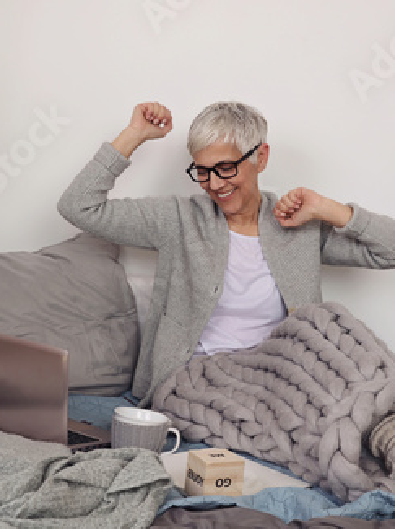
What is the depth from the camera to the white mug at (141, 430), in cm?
150.8
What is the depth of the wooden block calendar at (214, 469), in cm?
138.9
